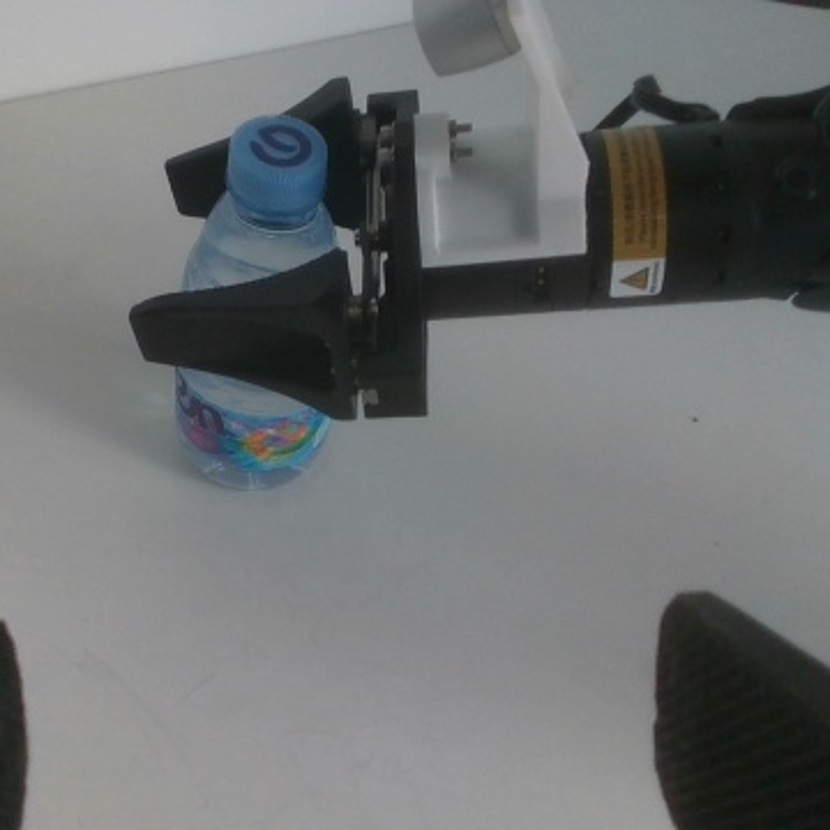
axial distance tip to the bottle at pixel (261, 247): 0.238 m
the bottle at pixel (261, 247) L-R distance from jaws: Left by 0.021 m
